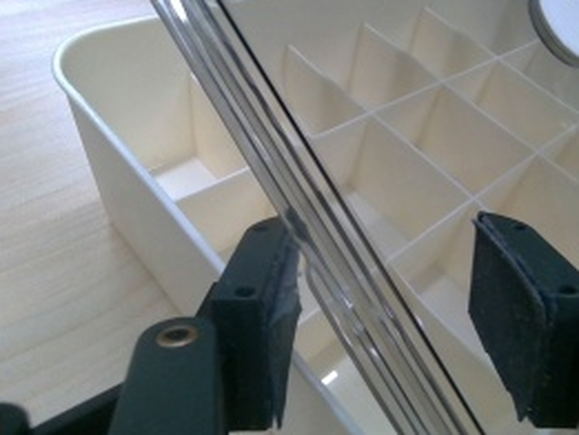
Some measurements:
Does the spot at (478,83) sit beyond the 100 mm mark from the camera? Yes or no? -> Yes.
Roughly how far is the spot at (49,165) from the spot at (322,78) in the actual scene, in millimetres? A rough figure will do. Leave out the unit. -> 139
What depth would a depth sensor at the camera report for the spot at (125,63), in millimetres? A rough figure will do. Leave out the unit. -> 201
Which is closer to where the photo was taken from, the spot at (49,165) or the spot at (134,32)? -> spot at (134,32)
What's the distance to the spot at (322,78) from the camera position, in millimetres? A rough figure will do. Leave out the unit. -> 240
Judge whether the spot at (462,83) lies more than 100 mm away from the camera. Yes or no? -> Yes.
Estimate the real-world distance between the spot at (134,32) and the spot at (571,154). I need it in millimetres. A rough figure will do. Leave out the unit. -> 237
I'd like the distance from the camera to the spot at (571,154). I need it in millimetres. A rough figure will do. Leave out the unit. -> 265
